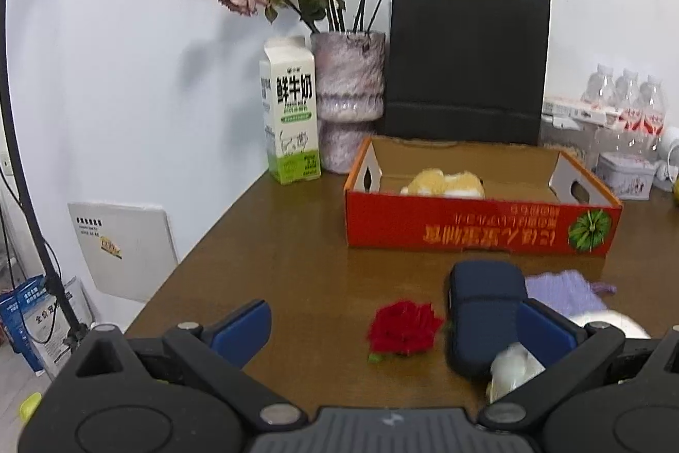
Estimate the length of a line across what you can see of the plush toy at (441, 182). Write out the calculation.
Real span ≈ 9.5 cm
Edge pixels: (412, 180), (482, 185)
Apparent span = √((482 − 412)² + (185 − 180)²) = 70 px
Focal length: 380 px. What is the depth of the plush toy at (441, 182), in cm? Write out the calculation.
Distance from the camera = focal length × real span ÷ apparent span = 380 × 9.5 ÷ 70 = 51.6 cm
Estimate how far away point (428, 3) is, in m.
0.544
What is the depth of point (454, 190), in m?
0.477
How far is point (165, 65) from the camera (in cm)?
70.7
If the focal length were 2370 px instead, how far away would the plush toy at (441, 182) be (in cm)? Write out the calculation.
Distance from the camera = focal length × real span ÷ apparent span = 2370 × 9.5 ÷ 70 = 321.6 cm
